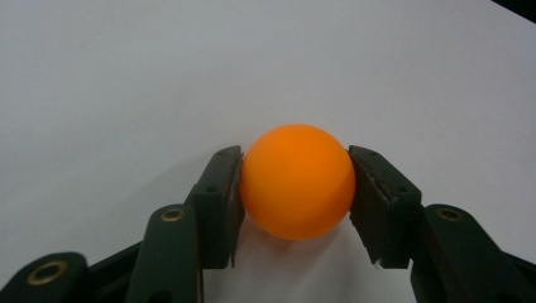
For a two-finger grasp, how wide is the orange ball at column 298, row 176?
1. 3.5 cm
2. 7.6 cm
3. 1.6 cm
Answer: 1
